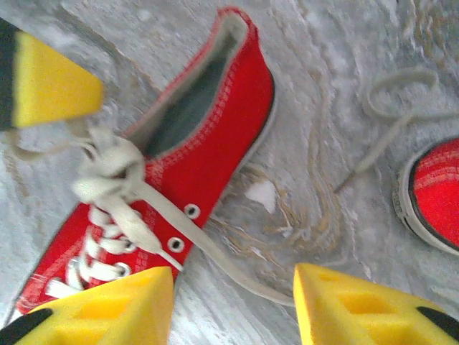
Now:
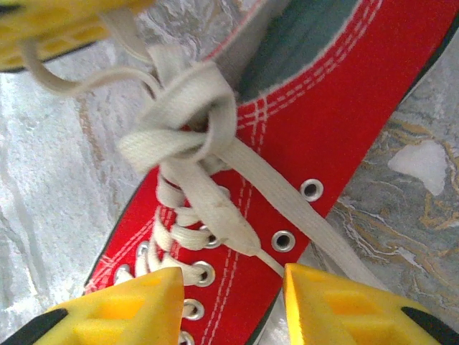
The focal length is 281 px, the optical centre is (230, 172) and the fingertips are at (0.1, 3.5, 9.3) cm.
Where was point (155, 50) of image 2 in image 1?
[94, 131]
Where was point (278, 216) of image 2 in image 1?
[172, 228]
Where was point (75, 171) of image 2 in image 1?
out of view
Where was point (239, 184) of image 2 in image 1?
[146, 209]
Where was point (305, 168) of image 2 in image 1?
[187, 198]
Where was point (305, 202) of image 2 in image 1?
[188, 219]
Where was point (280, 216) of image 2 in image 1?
[173, 228]
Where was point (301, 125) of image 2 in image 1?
[184, 173]
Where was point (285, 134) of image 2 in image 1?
[175, 178]
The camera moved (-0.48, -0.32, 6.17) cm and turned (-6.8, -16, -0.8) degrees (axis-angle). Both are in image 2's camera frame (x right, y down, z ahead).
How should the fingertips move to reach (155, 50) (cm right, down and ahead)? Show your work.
Match in image 1: (94, 131)
Lens distortion: small
With the camera's turn undone = (94, 131) rotated by (6.8, 16, 0.8) degrees = (180, 100)
Disparity in y = 100 - 50 = 50 px
Pixels from centre = 100 - 172 = -72 px
Depth = (focal length * move down - pixels from centre * move ahead) / disparity = (281 * (-0.32) - (-72) * 6.17) / 50 = (-89.92 - (-444.24)) / 50 = 354.32 / 50 = 7.1 cm
Right of the camera = (x - centre x) * depth / focal length = (155 - 230) * 7.1 / 281 = -1.9 cm
Down from the camera = (y - centre y) * depth / focal length = (50 - 172) * 7.1 / 281 = -3.1 cm
Offset = (right, down, depth) - fingertips = (-1.9, -3.1, 7.1) - (0.1, 3.5, 9.3) = (-2.0, -6.6, -2.2) cm
Would the fingertips close on that exact spot? no
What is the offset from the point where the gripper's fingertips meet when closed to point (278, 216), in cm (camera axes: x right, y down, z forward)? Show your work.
Match in image 1: (172, 228)
Lens distortion: small
With the camera's turn undone = (172, 228) rotated by (6.8, 16, 0.8) degrees = (251, 193)
Disparity in x = 251 - 278 = -27 px
Pixels from centre = 251 - 230 = 21 px
Depth = (focal length * move right - pixels from centre * move ahead) / disparity = (281 * (-0.48) - 21 * 6.17) / (-27) = (-134.88 - 129.57) / (-27) = -264.45 / (-27) = 9.8 cm
Right of the camera = (x - centre x) * depth / focal length = (278 - 230) * 9.8 / 281 = 1.7 cm
Down from the camera = (y - centre y) * depth / focal length = (216 - 172) * 9.8 / 281 = 1.5 cm
Offset = (right, down, depth) - fingertips = (1.7, 1.5, 9.8) - (0.1, 3.5, 9.3) = (1.6, -2.0, 0.5) cm
Would the fingertips close on that exact spot? maybe
